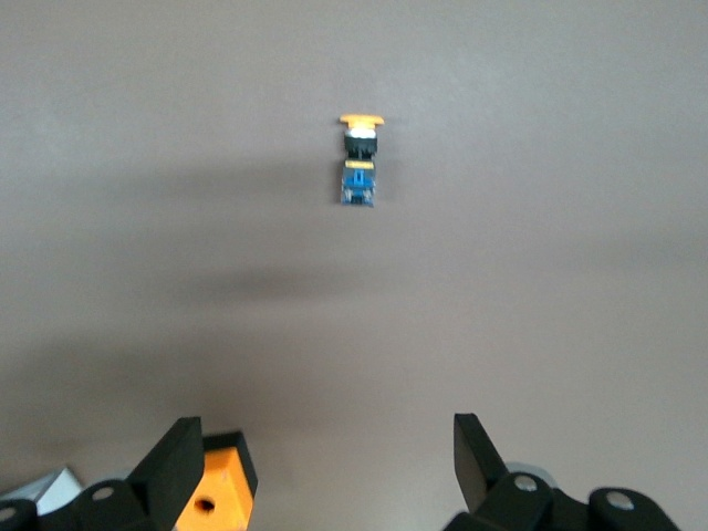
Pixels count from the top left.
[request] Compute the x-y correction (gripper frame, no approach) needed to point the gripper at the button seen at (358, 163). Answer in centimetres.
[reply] 1.5 cm to the right and 12.4 cm up
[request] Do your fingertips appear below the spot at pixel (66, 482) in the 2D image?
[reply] no
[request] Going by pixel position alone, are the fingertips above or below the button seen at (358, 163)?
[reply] below
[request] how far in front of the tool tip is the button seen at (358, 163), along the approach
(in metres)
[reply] 0.220 m
